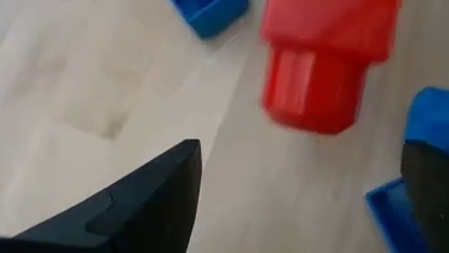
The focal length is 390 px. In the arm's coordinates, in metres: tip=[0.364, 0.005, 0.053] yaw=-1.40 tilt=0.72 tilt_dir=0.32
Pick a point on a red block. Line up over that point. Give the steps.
Red block: at (333, 6)
Going straight down, the gripper lands at: (307, 190)
Error right in the picture ≈ 0.012 m
Error up in the picture ≈ 0.032 m
Picture right, in the arm's axes = (cos(yaw), sin(yaw)) = (cos(-1.40), sin(-1.40)) = (0.170, -0.985)
Picture up, in the arm's axes = (-sin(yaw), cos(yaw)) = (0.985, 0.170)
Move = error right * picture right + error up * picture up = 0.012 * (0.170, -0.985) + 0.032 * (0.985, 0.170) = (0.034, -0.006) m
New position = tip + move = (0.364, 0.005) + (0.034, -0.006) = (0.398, -0.001) m
Distance to move = sqrt(0.034^2 + (-0.006)^2) = 0.035 m
Lined up before moving (within 0.02 m)? 0.035 >= 0.02, so no
